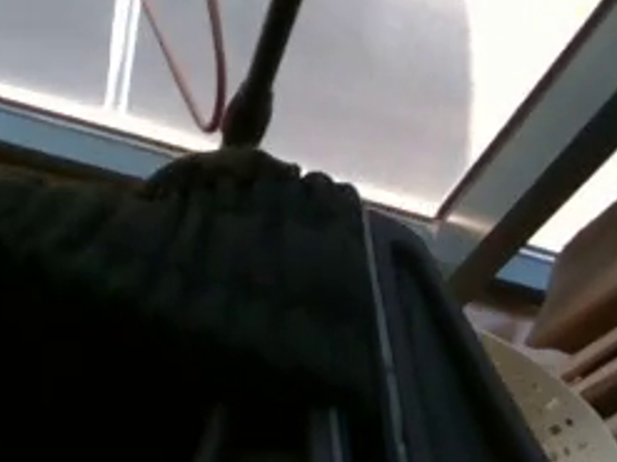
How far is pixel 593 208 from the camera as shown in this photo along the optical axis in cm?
146.4

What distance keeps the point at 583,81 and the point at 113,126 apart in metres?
0.811

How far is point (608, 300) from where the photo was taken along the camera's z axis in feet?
4.245

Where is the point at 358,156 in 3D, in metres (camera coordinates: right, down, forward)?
(0.087, -0.133, 1.466)

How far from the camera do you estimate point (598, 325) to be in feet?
4.438

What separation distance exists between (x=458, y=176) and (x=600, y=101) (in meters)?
0.441

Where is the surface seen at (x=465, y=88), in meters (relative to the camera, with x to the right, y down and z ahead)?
(0.245, -0.222, 1.291)

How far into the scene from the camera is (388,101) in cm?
133.9

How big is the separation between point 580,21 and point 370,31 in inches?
11.64

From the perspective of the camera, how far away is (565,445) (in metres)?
1.170

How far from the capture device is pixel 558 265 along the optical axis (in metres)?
1.443

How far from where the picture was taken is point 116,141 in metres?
1.464

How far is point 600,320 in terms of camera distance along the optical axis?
1344 millimetres

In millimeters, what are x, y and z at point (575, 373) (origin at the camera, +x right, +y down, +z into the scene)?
(460, 248, 1399)

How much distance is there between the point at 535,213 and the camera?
122.8 centimetres

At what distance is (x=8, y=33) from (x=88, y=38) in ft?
0.447

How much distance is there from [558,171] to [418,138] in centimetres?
31.8
